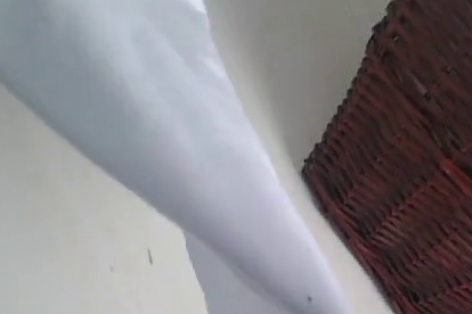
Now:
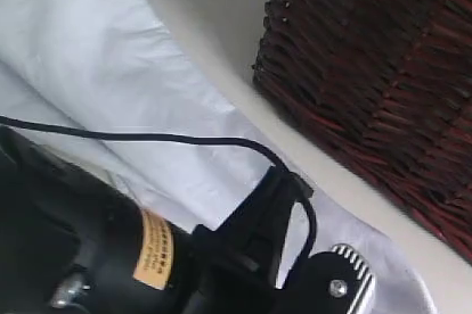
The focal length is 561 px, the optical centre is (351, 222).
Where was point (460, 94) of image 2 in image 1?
[443, 230]
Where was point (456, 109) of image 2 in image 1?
[438, 239]
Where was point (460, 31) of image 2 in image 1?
[450, 191]
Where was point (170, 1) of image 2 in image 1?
[258, 97]
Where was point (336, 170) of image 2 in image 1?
[344, 254]
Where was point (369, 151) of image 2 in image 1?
[372, 248]
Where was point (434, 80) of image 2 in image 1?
[428, 215]
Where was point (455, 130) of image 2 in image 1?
[435, 252]
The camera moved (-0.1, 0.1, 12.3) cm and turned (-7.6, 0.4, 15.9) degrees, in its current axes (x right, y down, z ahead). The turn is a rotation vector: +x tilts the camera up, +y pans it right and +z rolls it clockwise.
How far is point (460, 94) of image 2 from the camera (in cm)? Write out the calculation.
Match in image 1: (443, 230)
Lens distortion: small
With the camera's turn undone = (443, 230) rotated by (7.6, -0.4, -15.9) degrees = (428, 131)
Shift in y = 131 - 94 = 37 px
Pixels from centre = 131 - 222 = -91 px
Depth = (focal length * move down - pixels from centre * move ahead) / shift = (561 * 0.1 - (-91) * 12.3) / 37 = (56.1 - (-1119.3)) / 37 = 1175.4 / 37 = 31.8 cm
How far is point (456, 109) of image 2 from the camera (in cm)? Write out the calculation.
Match in image 1: (438, 239)
Lens distortion: small
With the camera's turn undone = (438, 239) rotated by (7.6, -0.4, -15.9) degrees = (426, 141)
Shift in y = 141 - 109 = 32 px
Pixels from centre = 141 - 222 = -81 px
Depth = (focal length * move down - pixels from centre * move ahead) / shift = (561 * 0.1 - (-81) * 12.3) / 32 = (56.1 - (-996.3)) / 32 = 1052.4 / 32 = 32.9 cm
